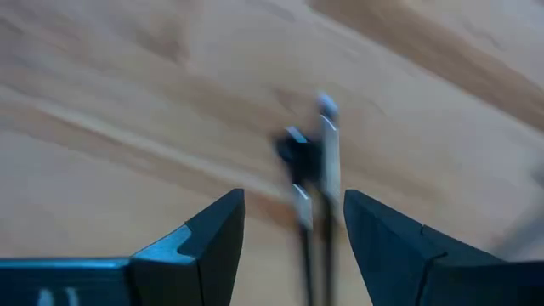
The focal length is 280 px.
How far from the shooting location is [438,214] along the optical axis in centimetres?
15.6

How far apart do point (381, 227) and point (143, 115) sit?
11.2 centimetres

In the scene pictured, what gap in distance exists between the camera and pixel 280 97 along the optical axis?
12.7 centimetres

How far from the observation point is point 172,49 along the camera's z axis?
0.12 metres

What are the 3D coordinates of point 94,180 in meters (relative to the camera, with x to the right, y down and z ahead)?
(-0.092, 0.013, 0.141)

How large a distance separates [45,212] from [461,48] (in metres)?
0.22

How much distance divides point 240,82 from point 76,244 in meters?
0.13

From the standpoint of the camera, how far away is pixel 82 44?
0.12 meters

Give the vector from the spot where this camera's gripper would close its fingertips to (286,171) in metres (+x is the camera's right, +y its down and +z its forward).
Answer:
(-0.004, -0.011, 0.033)

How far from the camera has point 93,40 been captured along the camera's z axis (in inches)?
4.53

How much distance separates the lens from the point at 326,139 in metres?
0.14

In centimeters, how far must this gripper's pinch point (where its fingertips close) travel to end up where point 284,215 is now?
4.6

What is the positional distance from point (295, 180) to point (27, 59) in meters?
0.13

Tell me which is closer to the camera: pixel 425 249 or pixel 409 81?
pixel 425 249

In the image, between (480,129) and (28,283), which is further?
(480,129)

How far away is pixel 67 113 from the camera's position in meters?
0.13

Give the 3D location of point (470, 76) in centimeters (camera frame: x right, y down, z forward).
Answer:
(9.1, -3.7, 12.7)

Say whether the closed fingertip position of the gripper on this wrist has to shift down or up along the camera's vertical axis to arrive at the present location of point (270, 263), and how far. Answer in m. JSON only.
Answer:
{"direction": "down", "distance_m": 0.046}

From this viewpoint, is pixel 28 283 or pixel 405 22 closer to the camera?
pixel 28 283

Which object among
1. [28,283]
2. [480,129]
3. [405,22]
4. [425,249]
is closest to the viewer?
[28,283]

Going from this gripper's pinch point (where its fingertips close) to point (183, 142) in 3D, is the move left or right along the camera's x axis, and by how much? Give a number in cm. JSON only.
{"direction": "left", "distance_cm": 5.4}

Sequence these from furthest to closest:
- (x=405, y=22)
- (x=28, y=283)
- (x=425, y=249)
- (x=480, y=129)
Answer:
(x=480, y=129), (x=405, y=22), (x=425, y=249), (x=28, y=283)

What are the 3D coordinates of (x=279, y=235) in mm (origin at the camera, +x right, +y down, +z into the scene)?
(3, 45, 158)

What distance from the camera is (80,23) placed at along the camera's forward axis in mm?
113

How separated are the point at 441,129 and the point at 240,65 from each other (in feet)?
0.34

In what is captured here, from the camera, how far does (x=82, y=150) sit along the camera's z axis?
0.13 metres

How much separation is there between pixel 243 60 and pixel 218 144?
42 mm
